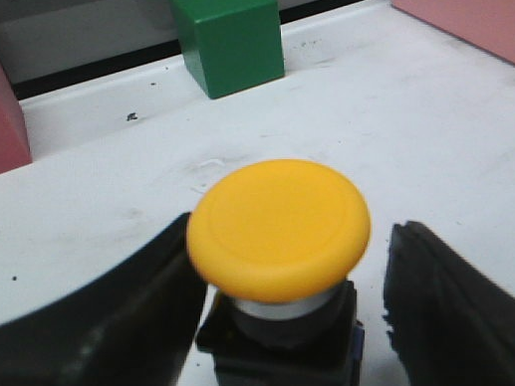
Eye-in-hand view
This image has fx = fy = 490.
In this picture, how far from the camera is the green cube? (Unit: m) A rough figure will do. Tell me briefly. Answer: Estimated at 0.26 m.
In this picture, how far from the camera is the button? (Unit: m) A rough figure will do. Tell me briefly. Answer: Estimated at 0.10 m.
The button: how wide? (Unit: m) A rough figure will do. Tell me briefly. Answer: My estimate is 0.04 m.
